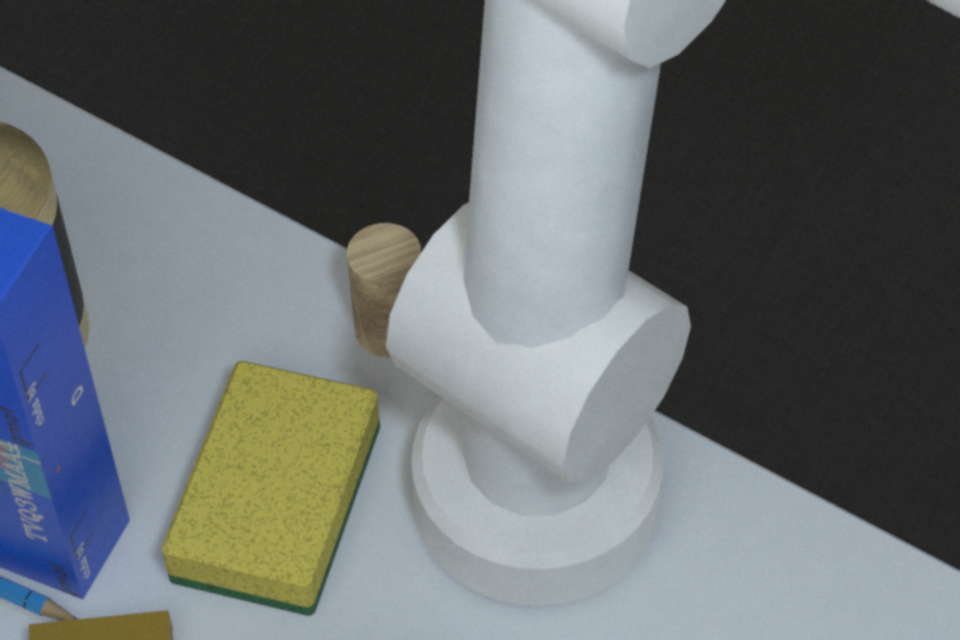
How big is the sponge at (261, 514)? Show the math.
Actual span ≈ 8.9 cm
Opposite edges: (232, 597), (310, 375)
Apparent span = √((310 − 232)² + (597 − 375)²) = 235 px
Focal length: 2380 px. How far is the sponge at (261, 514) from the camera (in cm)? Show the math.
Distance = focal length × actual span ÷ apparent span = 2380 × 8.9 ÷ 235 = 90.1 cm
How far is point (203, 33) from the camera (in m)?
2.089
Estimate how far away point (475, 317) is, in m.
0.778
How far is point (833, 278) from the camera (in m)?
1.925
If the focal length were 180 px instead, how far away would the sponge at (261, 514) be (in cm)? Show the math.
Distance = focal length × actual span ÷ apparent span = 180 × 8.9 ÷ 235 = 6.8 cm
